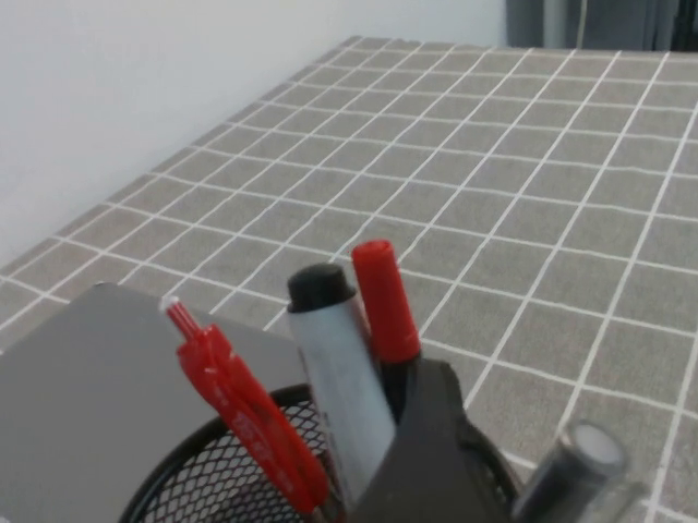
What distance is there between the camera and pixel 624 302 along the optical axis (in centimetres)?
32.3

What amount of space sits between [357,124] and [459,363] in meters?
0.29

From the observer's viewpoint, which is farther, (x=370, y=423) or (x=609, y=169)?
(x=609, y=169)

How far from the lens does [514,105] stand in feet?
1.71

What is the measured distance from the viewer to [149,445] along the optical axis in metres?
0.30

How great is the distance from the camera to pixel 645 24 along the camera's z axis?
1284 mm

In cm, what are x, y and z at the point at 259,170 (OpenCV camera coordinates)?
(-6.4, -7.7, 50.9)

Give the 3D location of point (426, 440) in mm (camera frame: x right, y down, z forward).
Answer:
(11, 22, 84)

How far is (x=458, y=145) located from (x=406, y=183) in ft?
0.20

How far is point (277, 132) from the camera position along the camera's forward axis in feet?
1.84

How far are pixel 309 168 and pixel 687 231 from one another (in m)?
0.26

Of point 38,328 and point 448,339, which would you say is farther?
point 38,328

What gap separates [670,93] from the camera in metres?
0.49

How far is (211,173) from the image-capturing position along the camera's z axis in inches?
20.40

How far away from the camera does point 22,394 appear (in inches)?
13.62

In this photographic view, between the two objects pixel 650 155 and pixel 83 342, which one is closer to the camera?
pixel 83 342

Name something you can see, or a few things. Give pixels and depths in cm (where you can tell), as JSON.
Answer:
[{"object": "mesh pen holder", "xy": [197, 479]}, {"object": "red marker", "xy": [384, 300], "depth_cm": 13.7}]

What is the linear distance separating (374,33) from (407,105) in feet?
0.80
